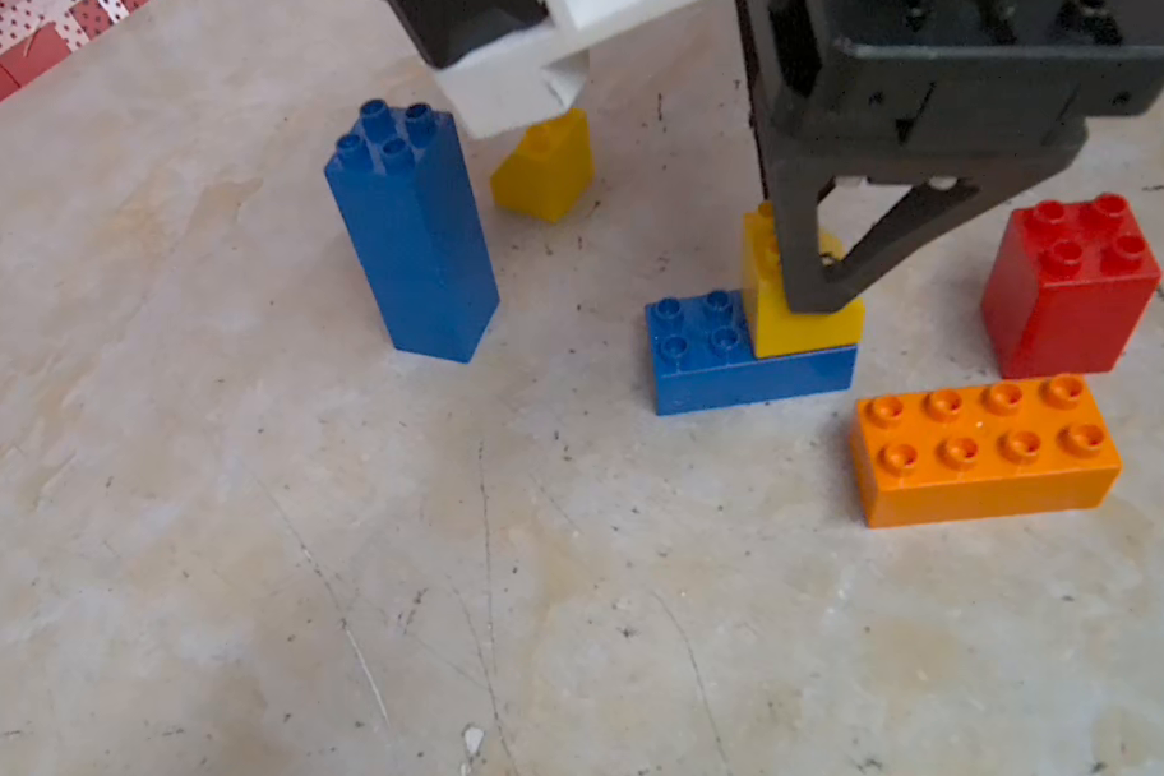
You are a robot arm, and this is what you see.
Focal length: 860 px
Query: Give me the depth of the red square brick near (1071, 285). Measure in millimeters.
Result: 242
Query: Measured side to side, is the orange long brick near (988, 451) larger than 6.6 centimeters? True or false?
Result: false
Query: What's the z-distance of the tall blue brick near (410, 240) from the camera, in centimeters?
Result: 27.8
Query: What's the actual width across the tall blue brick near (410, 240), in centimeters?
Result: 4.3
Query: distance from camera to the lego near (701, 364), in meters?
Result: 0.272
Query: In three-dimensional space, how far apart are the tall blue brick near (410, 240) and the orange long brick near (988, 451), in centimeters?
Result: 18.2
